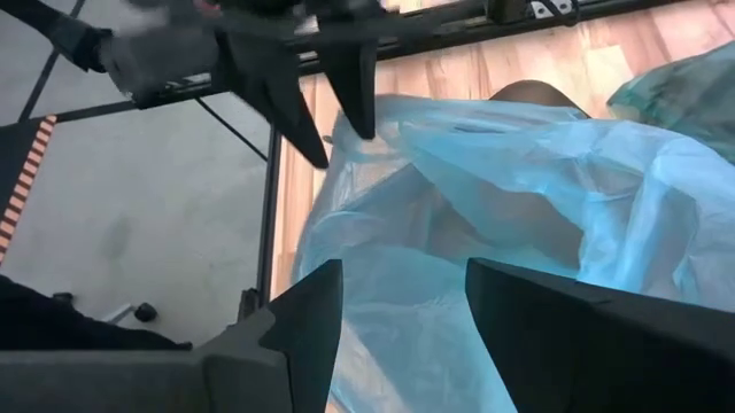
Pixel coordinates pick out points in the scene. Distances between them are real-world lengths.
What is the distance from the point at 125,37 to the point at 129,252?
1628mm

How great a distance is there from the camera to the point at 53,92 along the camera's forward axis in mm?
2088

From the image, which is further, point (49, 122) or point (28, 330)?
point (49, 122)

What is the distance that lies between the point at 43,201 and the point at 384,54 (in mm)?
1938

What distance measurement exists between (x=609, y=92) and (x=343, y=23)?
1.409ft

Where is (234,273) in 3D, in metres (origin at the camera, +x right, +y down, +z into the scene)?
(-0.489, 0.234, 1.351)

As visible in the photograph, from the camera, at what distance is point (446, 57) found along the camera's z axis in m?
0.570

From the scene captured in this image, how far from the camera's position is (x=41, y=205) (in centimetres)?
171.4

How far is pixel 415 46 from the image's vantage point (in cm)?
58.2

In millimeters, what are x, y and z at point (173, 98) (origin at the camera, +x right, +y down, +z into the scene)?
(-344, -196, 650)

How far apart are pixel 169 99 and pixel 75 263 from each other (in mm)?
1305

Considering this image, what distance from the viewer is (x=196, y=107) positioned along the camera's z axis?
5.815ft

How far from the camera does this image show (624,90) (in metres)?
0.462

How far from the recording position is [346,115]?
24.8cm

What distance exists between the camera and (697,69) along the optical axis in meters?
0.386

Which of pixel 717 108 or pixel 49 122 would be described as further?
pixel 49 122

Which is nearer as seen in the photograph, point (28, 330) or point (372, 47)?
point (372, 47)

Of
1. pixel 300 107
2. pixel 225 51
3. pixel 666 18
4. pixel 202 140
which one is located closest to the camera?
pixel 225 51

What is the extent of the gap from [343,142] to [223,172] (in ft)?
4.747

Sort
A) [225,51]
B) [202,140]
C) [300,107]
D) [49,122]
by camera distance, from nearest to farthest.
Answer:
[225,51] → [300,107] → [202,140] → [49,122]

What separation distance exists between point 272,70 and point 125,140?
1983 millimetres

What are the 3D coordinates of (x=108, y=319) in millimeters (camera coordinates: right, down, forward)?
(-916, 387, 1293)

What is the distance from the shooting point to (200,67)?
161mm
